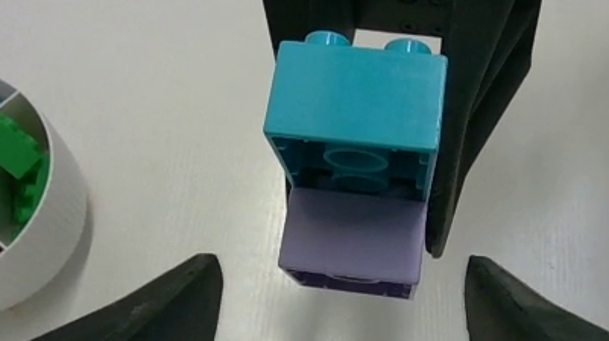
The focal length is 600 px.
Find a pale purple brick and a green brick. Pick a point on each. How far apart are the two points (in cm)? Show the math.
Pale purple brick: pixel (351, 240), depth: about 13.3 cm
Green brick: pixel (2, 152), depth: about 33.4 cm
Gap across the image: about 20.6 cm
Depth gap = 33.4 - 13.3 = 20.1 cm
Distance = sqrt(gap across the image^2 + depth gap^2) = sqrt(20.6^2 + 20.1^2) = 28.8 cm
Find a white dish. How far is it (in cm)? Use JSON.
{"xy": [47, 243], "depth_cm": 36.0}
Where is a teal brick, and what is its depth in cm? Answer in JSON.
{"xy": [359, 114], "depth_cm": 10.7}
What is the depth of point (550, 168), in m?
0.49
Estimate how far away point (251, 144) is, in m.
0.47
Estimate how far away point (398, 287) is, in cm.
14.0
